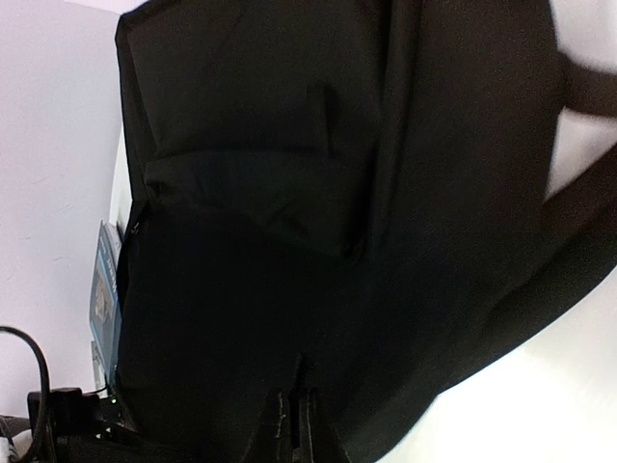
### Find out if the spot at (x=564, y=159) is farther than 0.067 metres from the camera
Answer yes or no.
Yes.

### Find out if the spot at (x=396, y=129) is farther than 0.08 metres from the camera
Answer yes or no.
Yes.

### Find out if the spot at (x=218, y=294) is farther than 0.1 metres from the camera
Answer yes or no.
Yes.

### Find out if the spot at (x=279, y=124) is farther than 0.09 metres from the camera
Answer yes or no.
Yes.

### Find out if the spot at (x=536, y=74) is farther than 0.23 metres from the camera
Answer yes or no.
No.

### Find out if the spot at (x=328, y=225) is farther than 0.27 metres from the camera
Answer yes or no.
No.

